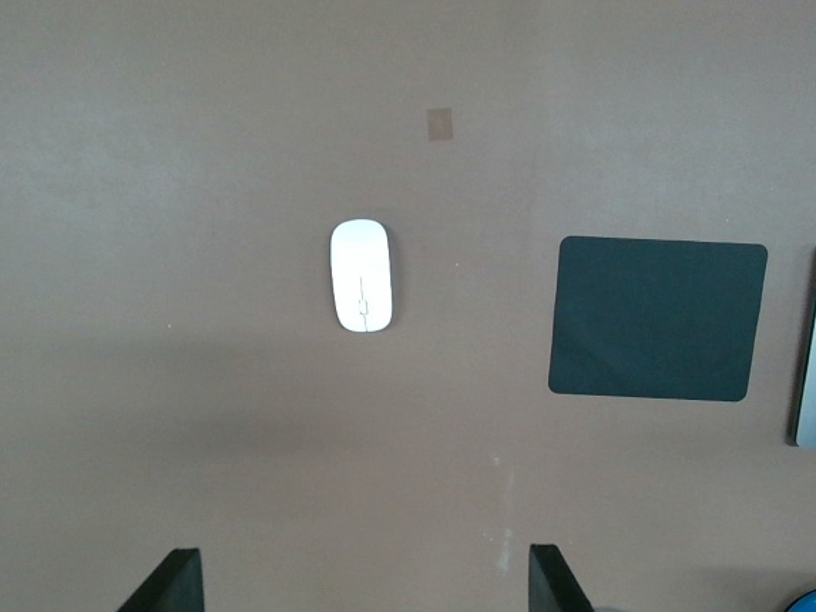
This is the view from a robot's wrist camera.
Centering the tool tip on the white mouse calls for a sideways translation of 3.2 centimeters left.
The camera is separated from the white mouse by 55.8 centimeters.
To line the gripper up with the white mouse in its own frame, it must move 9.0 centimeters up.
